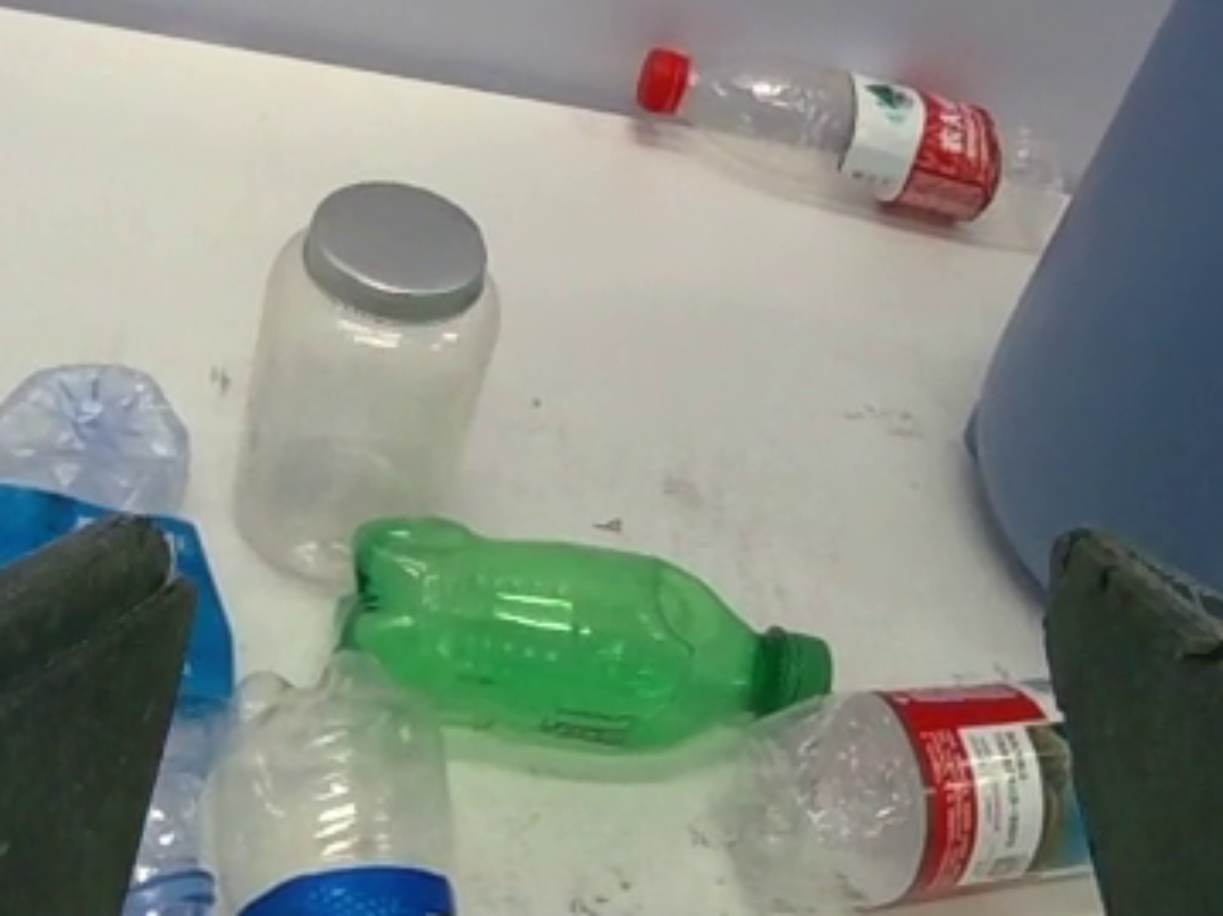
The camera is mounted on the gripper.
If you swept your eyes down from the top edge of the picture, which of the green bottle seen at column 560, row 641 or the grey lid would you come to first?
The grey lid.
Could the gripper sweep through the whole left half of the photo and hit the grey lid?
Yes.
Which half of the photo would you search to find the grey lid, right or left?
Left.
